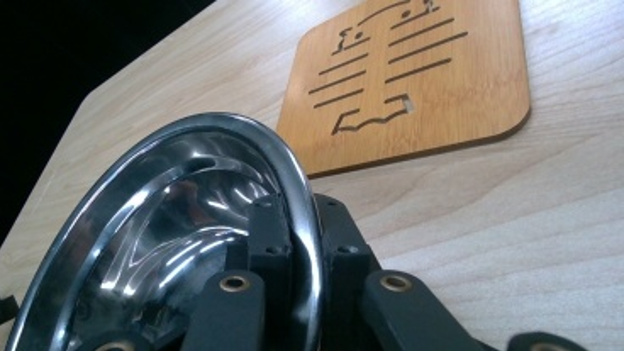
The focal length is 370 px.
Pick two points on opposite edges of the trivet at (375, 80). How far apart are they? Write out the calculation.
Real size ≈ 14.3 cm
Edge pixels: (283, 99), (522, 50)
Size in the image = √((522 − 283)² + (99 − 50)²) = 244 px
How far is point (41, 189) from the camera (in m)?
0.607
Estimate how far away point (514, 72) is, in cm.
15.9
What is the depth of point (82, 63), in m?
1.286
